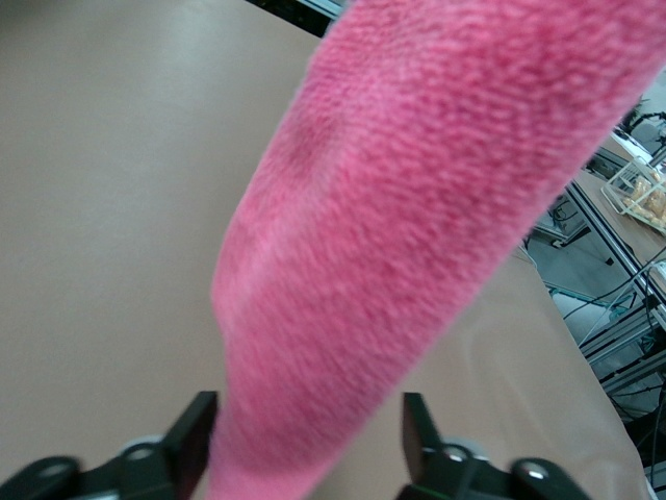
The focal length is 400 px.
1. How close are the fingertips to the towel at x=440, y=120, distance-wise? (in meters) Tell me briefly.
From the end effector fingertips to the towel at x=440, y=120 it is 0.12 m.
